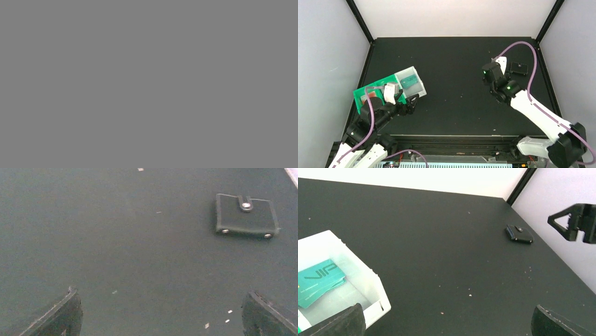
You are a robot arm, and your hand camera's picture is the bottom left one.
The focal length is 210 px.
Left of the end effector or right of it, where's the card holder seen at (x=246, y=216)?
right
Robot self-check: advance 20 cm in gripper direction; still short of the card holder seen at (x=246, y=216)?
yep
